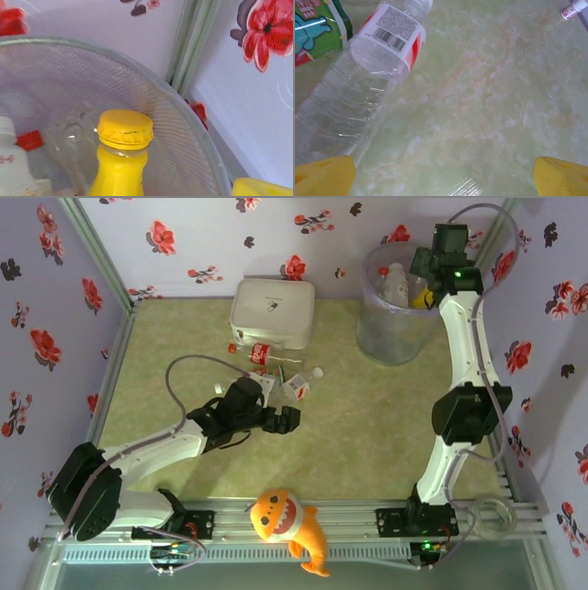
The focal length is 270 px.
> How far are the tips of the gripper jaws from the bin located at (178, 122)?
0.106 meters
> Tell the distance of the fingers tips to the white bottle located at (13, 173).
0.136 meters
